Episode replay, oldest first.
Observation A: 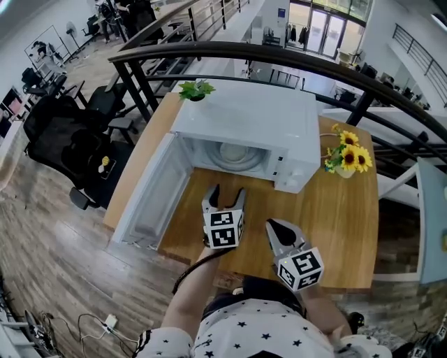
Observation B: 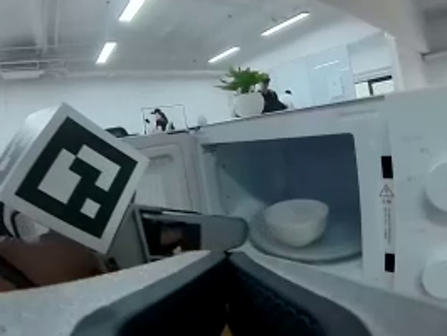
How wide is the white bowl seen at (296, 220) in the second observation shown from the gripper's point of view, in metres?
about 0.093 m
